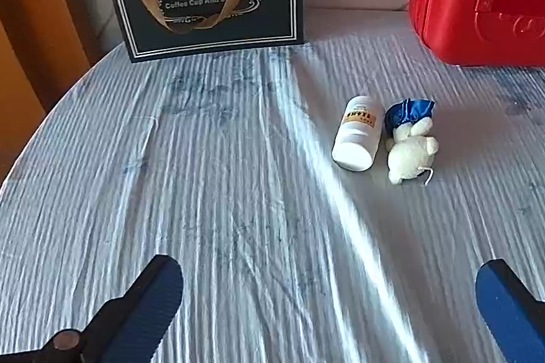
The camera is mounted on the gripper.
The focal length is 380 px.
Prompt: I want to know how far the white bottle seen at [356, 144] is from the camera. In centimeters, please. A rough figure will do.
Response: 39cm

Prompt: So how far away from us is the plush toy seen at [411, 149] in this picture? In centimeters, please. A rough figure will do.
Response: 38cm

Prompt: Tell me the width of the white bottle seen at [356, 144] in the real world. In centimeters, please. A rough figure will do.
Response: 4cm

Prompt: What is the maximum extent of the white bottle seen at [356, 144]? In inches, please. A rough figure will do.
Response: 3in

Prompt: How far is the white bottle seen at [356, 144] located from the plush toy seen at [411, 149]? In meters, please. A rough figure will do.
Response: 0.06m

